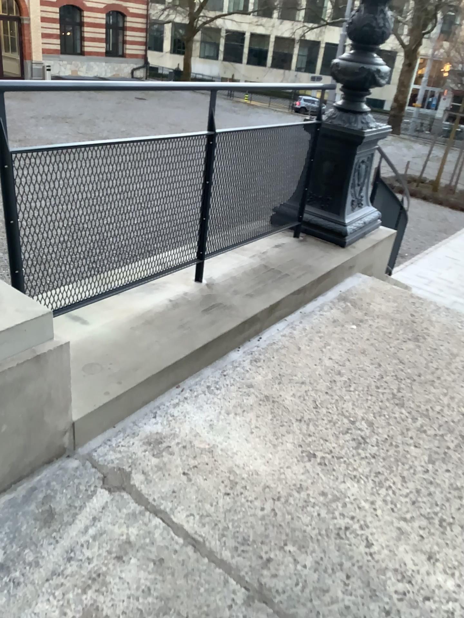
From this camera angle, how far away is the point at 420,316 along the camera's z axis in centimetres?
315

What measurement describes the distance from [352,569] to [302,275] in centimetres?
183

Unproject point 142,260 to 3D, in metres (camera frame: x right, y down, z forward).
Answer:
(-0.42, -0.20, 2.41)

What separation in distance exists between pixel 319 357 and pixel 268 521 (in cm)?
108

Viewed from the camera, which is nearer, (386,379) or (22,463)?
(22,463)

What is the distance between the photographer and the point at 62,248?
199 cm

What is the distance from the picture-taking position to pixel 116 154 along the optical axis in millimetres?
2053

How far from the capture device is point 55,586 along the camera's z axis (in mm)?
1401

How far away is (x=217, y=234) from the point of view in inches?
113

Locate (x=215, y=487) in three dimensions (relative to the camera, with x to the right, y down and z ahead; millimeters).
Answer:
(-56, 646, 1765)

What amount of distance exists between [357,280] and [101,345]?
2033 millimetres

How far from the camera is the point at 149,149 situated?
86.2 inches

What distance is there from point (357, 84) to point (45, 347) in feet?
8.96

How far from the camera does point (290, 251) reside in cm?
341

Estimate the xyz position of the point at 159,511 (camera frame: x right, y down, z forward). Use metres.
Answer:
(-0.23, 0.68, 1.65)

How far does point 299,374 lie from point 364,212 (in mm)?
1847

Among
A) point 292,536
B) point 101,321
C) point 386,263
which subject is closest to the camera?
point 292,536

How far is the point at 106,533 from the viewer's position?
5.12ft

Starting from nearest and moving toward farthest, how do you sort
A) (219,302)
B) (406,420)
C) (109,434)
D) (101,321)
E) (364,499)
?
(364,499)
(109,434)
(406,420)
(101,321)
(219,302)

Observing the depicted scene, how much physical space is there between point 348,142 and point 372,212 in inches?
28.1

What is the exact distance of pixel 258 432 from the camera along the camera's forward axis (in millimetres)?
2049

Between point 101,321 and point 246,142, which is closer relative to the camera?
point 101,321

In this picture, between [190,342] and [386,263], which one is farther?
[386,263]
